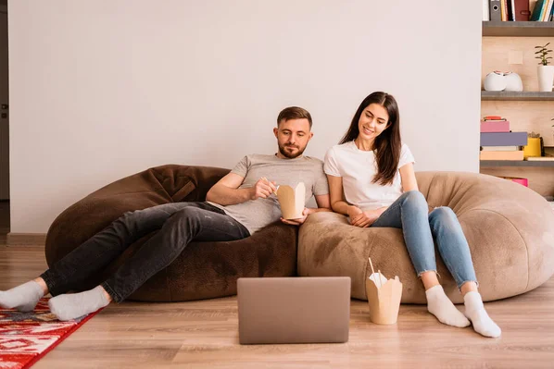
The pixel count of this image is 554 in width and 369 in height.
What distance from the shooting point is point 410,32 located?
3.76m

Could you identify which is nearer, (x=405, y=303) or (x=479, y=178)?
(x=405, y=303)

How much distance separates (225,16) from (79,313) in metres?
2.25

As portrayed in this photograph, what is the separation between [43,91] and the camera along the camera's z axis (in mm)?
3873

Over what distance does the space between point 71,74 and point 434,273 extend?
2.66 meters

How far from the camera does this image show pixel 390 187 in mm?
2867

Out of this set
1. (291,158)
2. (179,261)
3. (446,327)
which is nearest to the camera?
(446,327)

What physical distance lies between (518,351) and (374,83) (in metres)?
2.23

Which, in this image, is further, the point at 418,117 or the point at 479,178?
the point at 418,117

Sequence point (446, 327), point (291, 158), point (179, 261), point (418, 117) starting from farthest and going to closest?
point (418, 117) → point (291, 158) → point (179, 261) → point (446, 327)

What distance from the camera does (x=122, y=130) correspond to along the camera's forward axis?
3.85 metres

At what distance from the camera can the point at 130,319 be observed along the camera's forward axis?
226cm

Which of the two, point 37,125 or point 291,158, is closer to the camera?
point 291,158

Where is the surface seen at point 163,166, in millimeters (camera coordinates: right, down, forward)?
(-652, -107, 3504)

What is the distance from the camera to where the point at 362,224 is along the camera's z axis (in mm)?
2693

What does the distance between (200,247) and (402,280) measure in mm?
834

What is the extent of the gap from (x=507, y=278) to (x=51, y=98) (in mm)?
2909

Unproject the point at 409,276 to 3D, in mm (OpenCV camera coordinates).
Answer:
(517, 359, 2385)

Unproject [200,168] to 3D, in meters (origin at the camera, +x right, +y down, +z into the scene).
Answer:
(-0.43, -0.09, 3.46)

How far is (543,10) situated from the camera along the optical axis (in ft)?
12.8

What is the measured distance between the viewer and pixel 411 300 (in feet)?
7.87

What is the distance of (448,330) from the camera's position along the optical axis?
2090 millimetres

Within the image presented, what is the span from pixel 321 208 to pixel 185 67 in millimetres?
1421
